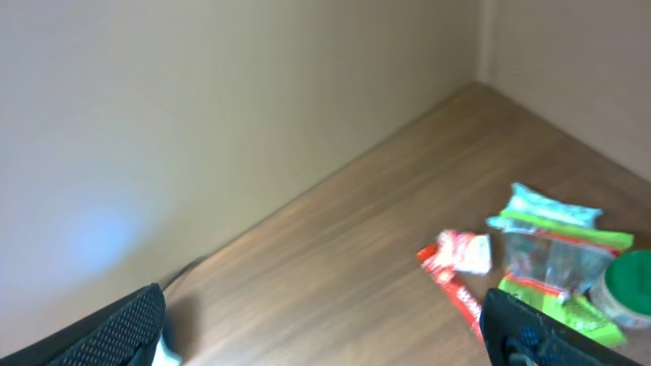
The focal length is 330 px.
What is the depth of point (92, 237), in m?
0.49
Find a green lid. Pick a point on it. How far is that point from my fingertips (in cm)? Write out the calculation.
Where the fingertips would meet: at (321, 302), depth ≈ 9.5 cm
Green lid: at (629, 269), depth ≈ 38.8 cm
Forward = object depth - fingertip depth = 38.8 - 9.5 = 29.3 cm
Right of the fingertips ≈ 36.3 cm
Down from the fingertips ≈ 7.0 cm
Total distance = √(forward² + right² + down²) = √(29.3² + 36.3² + 7.0²) = 47.2 cm
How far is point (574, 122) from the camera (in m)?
0.54
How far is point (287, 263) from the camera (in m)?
0.60
